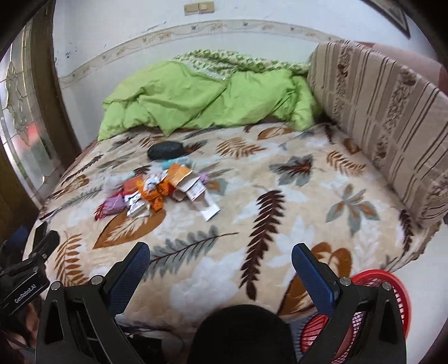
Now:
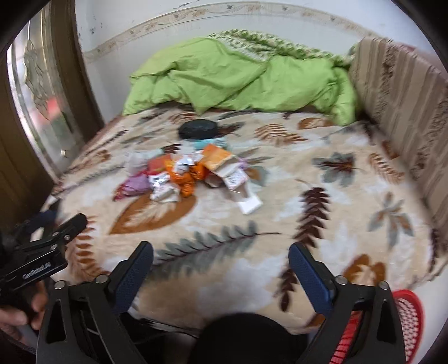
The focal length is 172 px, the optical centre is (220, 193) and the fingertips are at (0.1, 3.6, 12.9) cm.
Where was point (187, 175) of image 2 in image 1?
[155, 192]
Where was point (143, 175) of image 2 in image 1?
[119, 195]
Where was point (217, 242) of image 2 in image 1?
[184, 246]
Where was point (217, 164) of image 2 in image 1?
[180, 180]
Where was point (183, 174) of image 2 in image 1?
[151, 192]
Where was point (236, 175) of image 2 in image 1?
[196, 188]
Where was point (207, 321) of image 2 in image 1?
[183, 315]
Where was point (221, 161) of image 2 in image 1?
[182, 178]
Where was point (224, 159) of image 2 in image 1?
[185, 175]
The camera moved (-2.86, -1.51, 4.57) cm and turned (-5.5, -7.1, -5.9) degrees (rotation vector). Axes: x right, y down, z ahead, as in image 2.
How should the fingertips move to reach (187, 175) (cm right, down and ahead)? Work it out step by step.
Same point in image 1: (155, 192)
Lens distortion: small
Without the rotation = (155, 192) rotated by (5.5, 7.1, 5.9) degrees = (179, 170)
Shift in x = 179 - 187 = -8 px, too small to triangulate
Estimated depth ~ 29.8 cm
Right of the camera = (x - centre x) * depth / focal length = (187 - 220) * 29.8 / 172 = -5.7 cm
Down from the camera = (y - centre y) * depth / focal length = (175 - 193) * 29.8 / 172 = -3.1 cm
From the fingertips = (right, down, depth) - fingertips = (-5.7, -3.1, 29.8) - (0.1, 3.6, 12.9) = (-5.8, -6.7, 16.9) cm
Would the fingertips close on that exact spot? no
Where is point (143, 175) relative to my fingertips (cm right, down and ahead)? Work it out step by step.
Same point in image 1: (119, 195)
Lens distortion: too large to triangulate
Estimated depth ~ 31.6 cm
Right of the camera ~ -15.4 cm
Down from the camera ~ -3.5 cm
From the fingertips = (right, down, depth) - fingertips = (-15.4, -3.5, 31.6) - (0.1, 3.6, 12.9) = (-15.5, -7.1, 18.7) cm
Would the fingertips close on that exact spot? no
